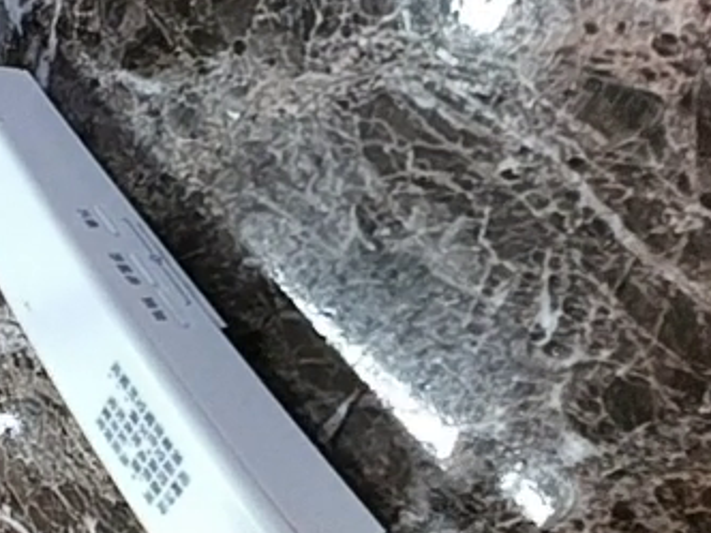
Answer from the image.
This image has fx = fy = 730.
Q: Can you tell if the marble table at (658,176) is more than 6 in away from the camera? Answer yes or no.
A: No.
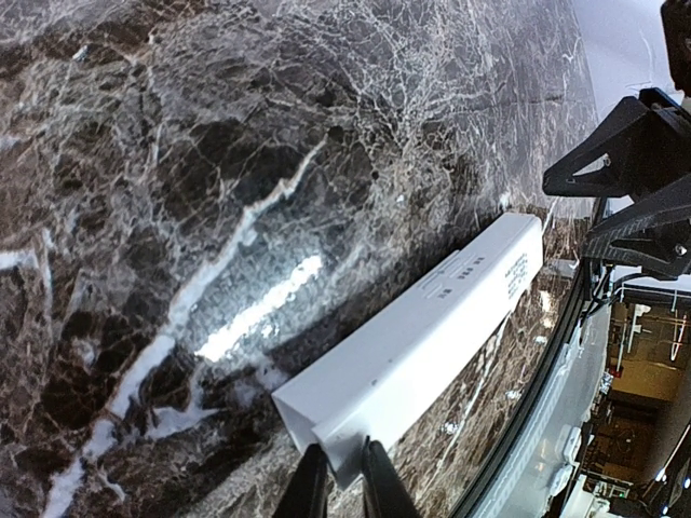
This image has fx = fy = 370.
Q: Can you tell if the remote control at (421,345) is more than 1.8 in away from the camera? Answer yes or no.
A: Yes.
